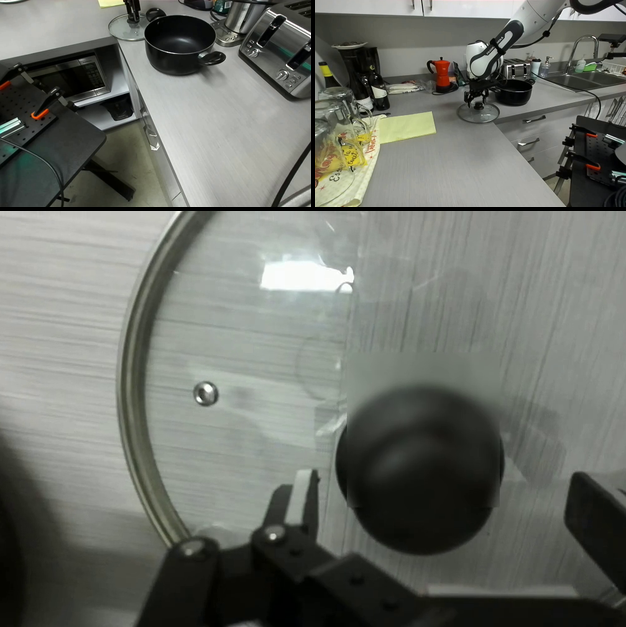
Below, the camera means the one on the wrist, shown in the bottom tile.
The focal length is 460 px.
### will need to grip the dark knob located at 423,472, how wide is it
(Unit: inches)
roughly 2.5 in

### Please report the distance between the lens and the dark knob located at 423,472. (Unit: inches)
roughly 6.1 in

